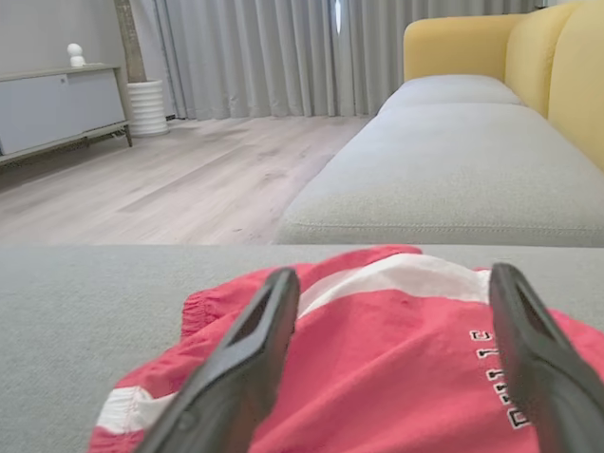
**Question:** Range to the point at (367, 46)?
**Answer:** 353.6 centimetres

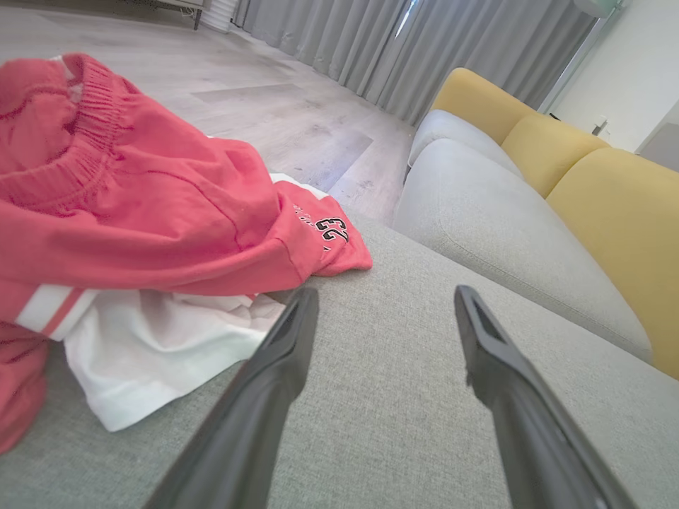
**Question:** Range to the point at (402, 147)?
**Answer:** 252.1 centimetres

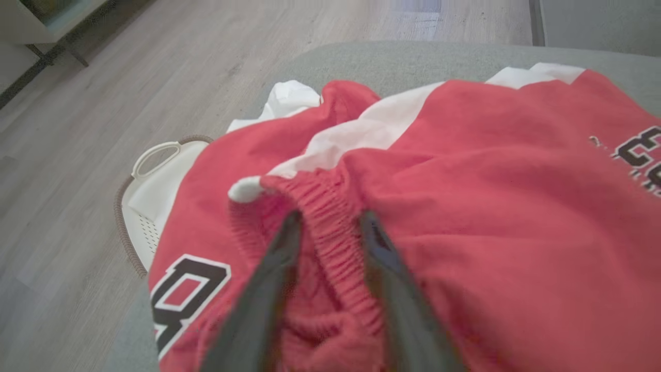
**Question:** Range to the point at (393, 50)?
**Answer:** 27.0 centimetres

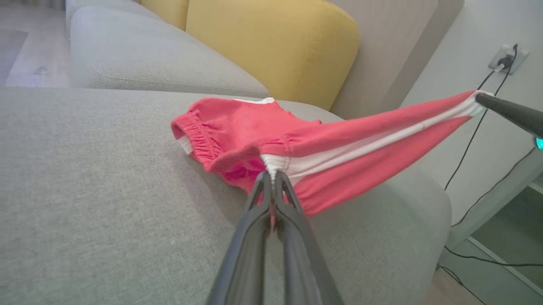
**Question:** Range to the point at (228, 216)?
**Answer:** 18.3 centimetres

